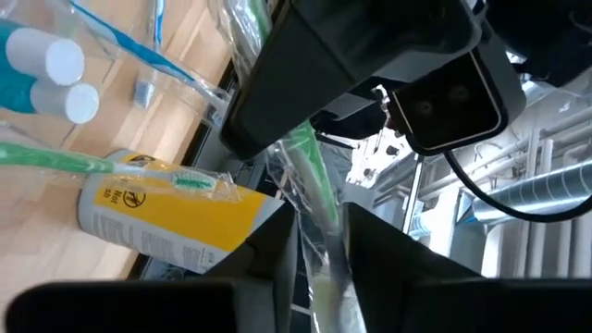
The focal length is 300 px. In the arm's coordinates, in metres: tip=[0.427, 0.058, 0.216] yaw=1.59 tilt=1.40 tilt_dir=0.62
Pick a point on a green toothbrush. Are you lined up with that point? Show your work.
Green toothbrush: at (17, 154)
Where the gripper would land, going straight down: (323, 215)
Error right in the image ≈ -0.013 m
Error up in the image ≈ -0.042 m, ignoring height (the point only appears above the landing spot because of the viewpoint)
Image right, in the arm's axes = (cos(yaw), sin(yaw)) = (cos(1.59), sin(1.59)) = (-0.019, 1.000)
Image up, in the arm's axes = (-sin(yaw), cos(yaw)) = (-1.000, -0.019)
Move = error right * image right + error up * image up = -0.013 * (-0.019, 1.000) + (-0.042) * (-1.000, -0.019) = (0.042, -0.012) m
New position = tip + move = (0.427, 0.058) + (0.042, -0.012) = (0.469, 0.046) m
Length of the move = sqrt(0.042^2 + (-0.012)^2) = 0.044 m
Lined up (within 0.02 m)? 0.044 >= 0.02, so no
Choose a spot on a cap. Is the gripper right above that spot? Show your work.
Cap: at (67, 102)
Where the gripper would land, going straight down: (323, 215)
Error right in the image ≈ 0.019 m, ignoring height (the point only appears left of the landing spot because of the viewpoint)
Error up in the image ≈ -0.027 m, ignoring height (the point only appears above the landing spot because of the viewpoint)
Image right, in the arm's axes = (cos(yaw), sin(yaw)) = (cos(1.59), sin(1.59)) = (-0.019, 1.000)
Image up, in the arm's axes = (-sin(yaw), cos(yaw)) = (-1.000, -0.019)
Move = error right * image right + error up * image up = 0.019 * (-0.019, 1.000) + (-0.027) * (-1.000, -0.019) = (0.027, 0.020) m
New position = tip + move = (0.427, 0.058) + (0.027, 0.020) = (0.454, 0.078) m
Length of the move = sqrt(0.027^2 + 0.020^2) = 0.034 m
Lined up (within 0.02 m)? 0.034 >= 0.02, so no
